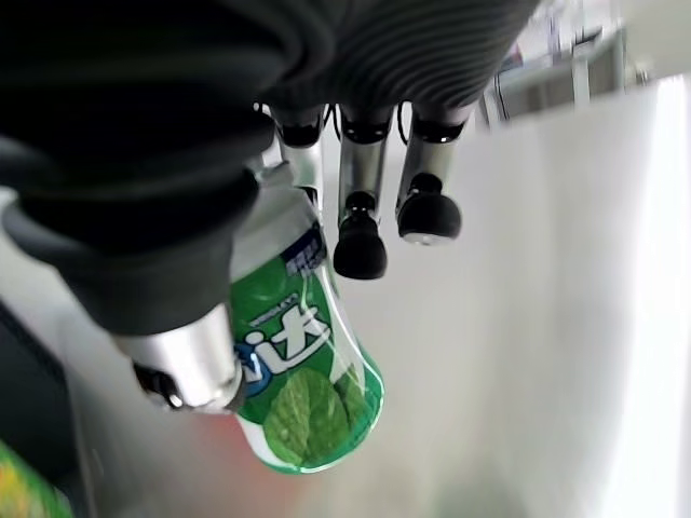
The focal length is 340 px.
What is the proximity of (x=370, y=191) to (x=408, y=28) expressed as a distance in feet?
0.26

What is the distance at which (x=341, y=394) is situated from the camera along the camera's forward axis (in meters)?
0.11

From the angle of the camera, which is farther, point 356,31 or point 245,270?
point 245,270

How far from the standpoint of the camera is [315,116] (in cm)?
12.4

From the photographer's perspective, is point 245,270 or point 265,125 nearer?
point 265,125

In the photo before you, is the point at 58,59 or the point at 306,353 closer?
the point at 58,59

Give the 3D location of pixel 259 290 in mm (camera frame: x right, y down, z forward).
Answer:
(-21, 4, 100)

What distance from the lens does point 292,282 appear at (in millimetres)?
103

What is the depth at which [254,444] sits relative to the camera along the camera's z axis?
0.11 meters

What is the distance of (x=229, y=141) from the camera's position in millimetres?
54

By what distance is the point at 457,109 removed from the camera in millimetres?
98

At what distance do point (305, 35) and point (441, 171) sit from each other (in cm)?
8.1

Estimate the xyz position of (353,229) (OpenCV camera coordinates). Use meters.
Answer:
(0.009, -0.018, 0.134)

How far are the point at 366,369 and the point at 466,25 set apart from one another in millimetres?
101

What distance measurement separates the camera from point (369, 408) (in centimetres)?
12.0

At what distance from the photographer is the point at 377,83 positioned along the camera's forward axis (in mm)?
80

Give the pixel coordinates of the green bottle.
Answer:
(308, 389)

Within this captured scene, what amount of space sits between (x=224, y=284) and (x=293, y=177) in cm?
8.2
